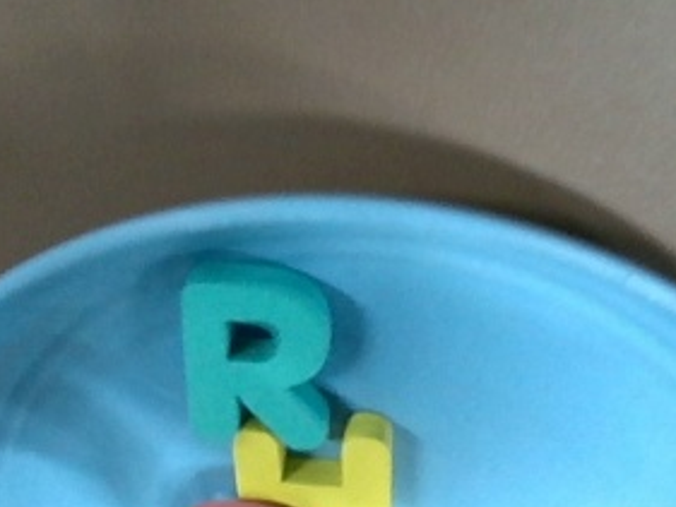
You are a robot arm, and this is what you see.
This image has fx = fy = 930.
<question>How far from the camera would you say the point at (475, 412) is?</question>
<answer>The camera is 0.17 m from the point at (475, 412).</answer>
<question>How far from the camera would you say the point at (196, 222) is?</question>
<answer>The camera is 0.13 m from the point at (196, 222).</answer>
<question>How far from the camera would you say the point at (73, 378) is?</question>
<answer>The camera is 0.17 m from the point at (73, 378).</answer>
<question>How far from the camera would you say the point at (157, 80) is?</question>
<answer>The camera is 0.15 m from the point at (157, 80).</answer>
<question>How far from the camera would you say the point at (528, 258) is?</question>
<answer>The camera is 0.14 m from the point at (528, 258).</answer>
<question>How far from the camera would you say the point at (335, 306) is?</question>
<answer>The camera is 0.16 m from the point at (335, 306).</answer>
